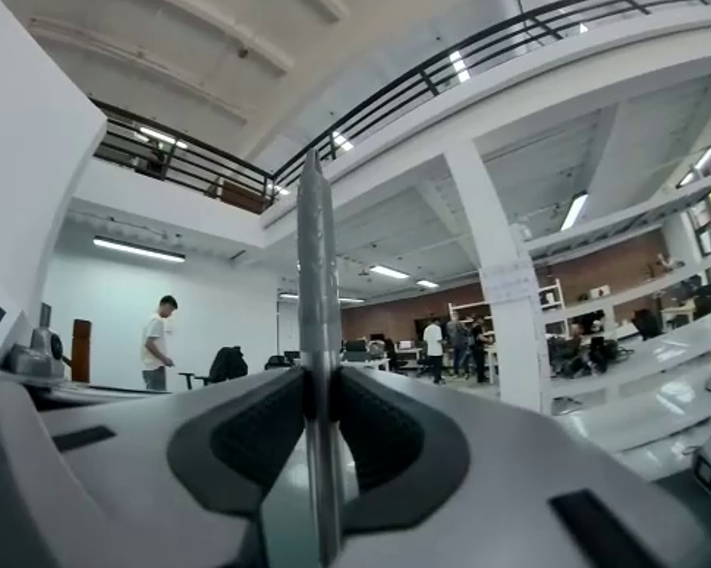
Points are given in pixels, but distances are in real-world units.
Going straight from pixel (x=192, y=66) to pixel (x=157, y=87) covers 33.8 inches.
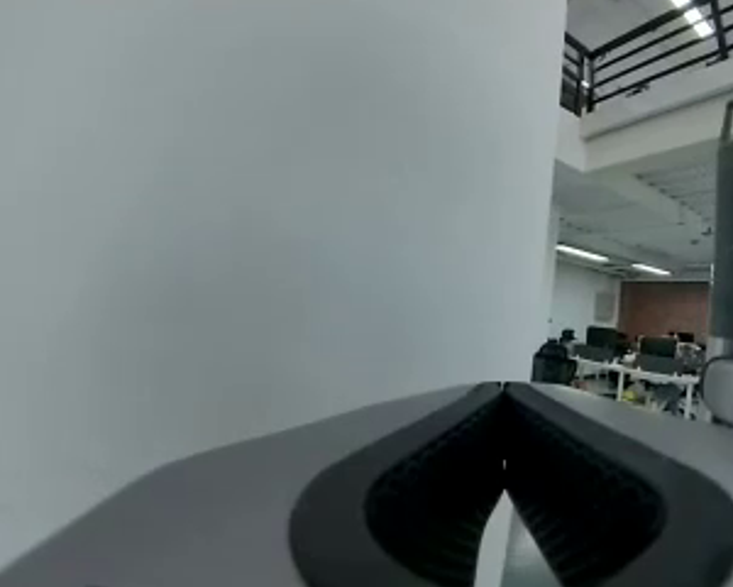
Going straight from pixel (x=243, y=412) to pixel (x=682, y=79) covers 104.3 inches.
